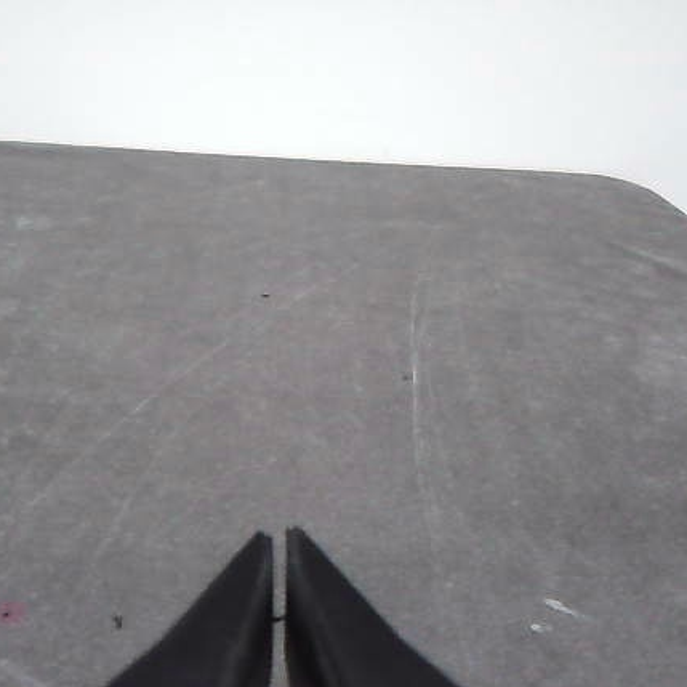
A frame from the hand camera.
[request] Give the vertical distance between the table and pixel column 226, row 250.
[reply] 0.0 cm
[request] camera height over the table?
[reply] 20.7 cm
